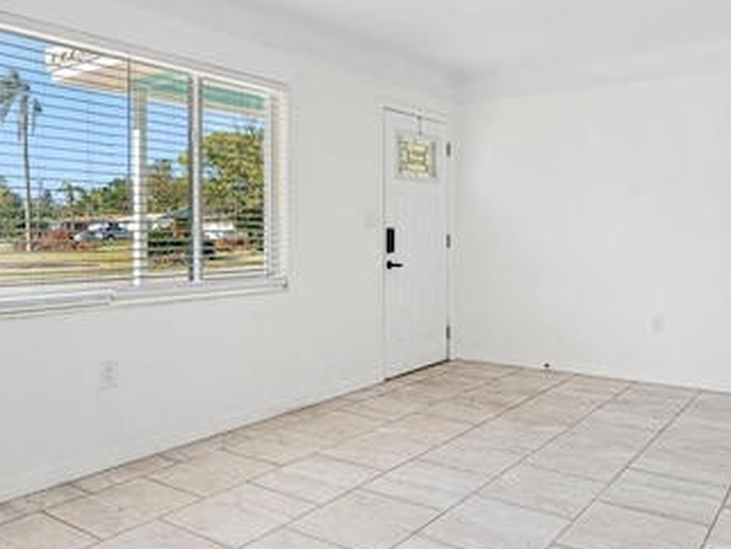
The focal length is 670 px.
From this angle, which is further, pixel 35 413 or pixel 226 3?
pixel 226 3

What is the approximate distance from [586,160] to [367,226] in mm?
1932

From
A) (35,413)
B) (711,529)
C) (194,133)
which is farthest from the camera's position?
(194,133)

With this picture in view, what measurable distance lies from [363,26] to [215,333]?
7.51ft

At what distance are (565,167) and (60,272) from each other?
3930mm

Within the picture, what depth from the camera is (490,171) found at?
5.97 m

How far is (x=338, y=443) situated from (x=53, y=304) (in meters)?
1.65

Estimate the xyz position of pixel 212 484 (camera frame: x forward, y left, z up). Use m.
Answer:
(3.30, 0.71, -0.97)

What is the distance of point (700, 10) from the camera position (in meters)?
4.05

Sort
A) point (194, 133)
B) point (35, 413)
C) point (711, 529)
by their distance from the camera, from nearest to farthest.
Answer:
point (711, 529) → point (35, 413) → point (194, 133)

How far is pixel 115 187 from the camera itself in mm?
3570

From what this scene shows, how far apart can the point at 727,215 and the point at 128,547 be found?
4361 millimetres

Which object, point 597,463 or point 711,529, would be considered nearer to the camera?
point 711,529

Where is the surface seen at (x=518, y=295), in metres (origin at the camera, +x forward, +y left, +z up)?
(5.87, -1.36, -0.17)

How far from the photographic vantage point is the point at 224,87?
13.4 ft

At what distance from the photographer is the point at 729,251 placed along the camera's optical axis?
476 cm

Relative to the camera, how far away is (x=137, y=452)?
366cm

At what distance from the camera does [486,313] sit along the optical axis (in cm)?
608

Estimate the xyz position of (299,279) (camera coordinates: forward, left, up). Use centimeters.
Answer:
(454, 43, -2)

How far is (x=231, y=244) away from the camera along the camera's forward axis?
13.7 feet

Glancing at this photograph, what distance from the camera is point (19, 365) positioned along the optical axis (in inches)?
125

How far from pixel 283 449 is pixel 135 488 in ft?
2.60

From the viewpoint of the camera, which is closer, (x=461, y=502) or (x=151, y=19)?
(x=461, y=502)
